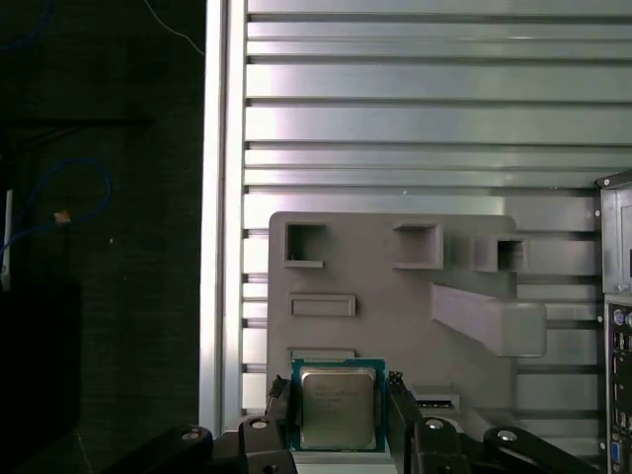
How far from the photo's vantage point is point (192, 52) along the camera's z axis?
48.59 inches

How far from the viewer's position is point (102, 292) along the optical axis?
1.202 metres

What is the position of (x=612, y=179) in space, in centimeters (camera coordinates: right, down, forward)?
(25.1, -5.3, 32.7)

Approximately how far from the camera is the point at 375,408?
0.494ft

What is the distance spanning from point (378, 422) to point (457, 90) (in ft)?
1.016

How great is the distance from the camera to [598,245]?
1.137 ft

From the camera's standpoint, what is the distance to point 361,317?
339mm

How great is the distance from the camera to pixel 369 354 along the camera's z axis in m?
0.335

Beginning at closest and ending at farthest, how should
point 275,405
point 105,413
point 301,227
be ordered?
point 275,405 → point 301,227 → point 105,413

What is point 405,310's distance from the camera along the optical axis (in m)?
0.340

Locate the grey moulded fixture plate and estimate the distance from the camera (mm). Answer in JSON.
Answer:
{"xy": [395, 297], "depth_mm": 340}

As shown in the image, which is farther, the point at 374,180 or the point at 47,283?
the point at 47,283

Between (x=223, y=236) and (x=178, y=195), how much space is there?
93.8 centimetres

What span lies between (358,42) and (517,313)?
277 mm

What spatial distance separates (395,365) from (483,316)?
0.137 meters

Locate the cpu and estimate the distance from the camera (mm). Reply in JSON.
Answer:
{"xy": [337, 405], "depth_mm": 150}

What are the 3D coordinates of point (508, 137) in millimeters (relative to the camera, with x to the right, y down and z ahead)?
(174, -94, 352)

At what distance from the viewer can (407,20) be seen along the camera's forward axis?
357 millimetres

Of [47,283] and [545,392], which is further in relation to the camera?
[47,283]
